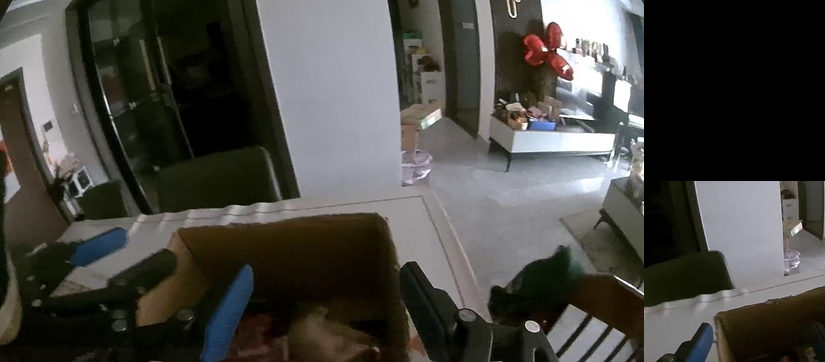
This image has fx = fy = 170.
Input: Let me know whether point column 703, row 331 is farther from the camera than 0.2 m.
(A) No (B) Yes
Output: (A) No
Input: Does the gap between the lens and point column 802, row 227 exceed 1 m?
(A) Yes (B) No
Output: (A) Yes
Input: How far off is point column 749, row 251 from whoever took this picture?
(A) 1.32 m (B) 2.44 m
Output: (A) 1.32 m
Input: From the camera, how far is point column 788, row 305?
(A) 0.22 m (B) 0.07 m (C) 0.10 m (D) 0.15 m
Output: (A) 0.22 m
Input: What is the true 3D distance from point column 697, row 354 to point column 749, row 251?
(A) 0.67 m (B) 1.25 m
Output: (B) 1.25 m
